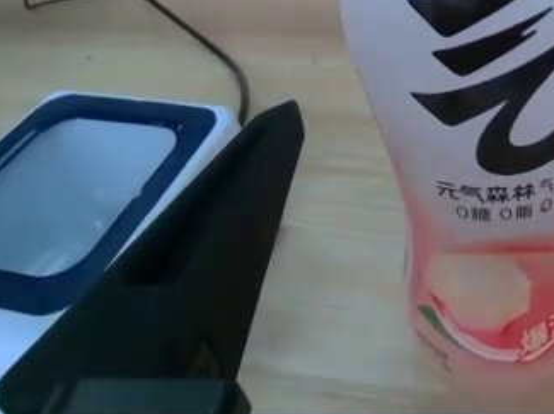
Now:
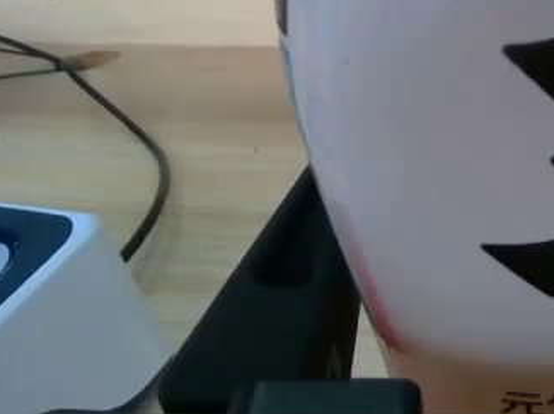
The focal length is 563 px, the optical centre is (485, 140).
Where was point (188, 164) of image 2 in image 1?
[258, 72]
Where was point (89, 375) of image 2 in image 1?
hidden
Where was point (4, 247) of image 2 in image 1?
[171, 132]
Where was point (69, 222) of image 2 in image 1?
[212, 113]
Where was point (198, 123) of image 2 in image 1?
[260, 37]
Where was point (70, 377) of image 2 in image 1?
hidden
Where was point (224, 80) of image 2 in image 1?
out of view
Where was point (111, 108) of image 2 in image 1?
[182, 24]
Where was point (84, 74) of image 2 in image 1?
out of view
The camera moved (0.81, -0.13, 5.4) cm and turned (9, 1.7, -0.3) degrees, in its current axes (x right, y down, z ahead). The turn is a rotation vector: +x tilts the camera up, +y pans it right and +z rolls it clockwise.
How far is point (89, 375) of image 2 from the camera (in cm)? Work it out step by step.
Match in image 1: hidden, so can't triangulate
Depth: about 16.3 cm
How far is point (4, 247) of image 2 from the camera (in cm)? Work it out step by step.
Match in image 1: (171, 132)
Lens distortion: small
With the camera's turn undone = (171, 132) rotated by (-9, -1.7, 0.3) degrees = (145, 220)
Disparity in x = 145 - 4 = 141 px
Pixels from centre = 145 - 485 = -340 px
Depth = (focal length * move right - pixels from centre * move ahead) / disparity = (563 * 0.81 - (-340) * 5.4) / 141 = (456.03 - (-1836)) / 141 = 2292.03 / 141 = 16.3 cm
